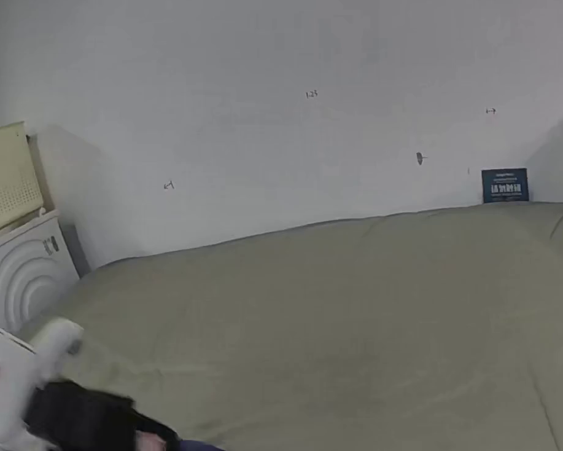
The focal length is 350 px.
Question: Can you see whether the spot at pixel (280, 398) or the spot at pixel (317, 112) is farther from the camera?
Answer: The spot at pixel (317, 112).

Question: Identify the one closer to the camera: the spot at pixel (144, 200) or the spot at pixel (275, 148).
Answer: The spot at pixel (275, 148).

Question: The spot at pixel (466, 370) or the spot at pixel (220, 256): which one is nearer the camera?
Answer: The spot at pixel (466, 370).

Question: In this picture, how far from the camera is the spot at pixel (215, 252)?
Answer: About 1.20m.

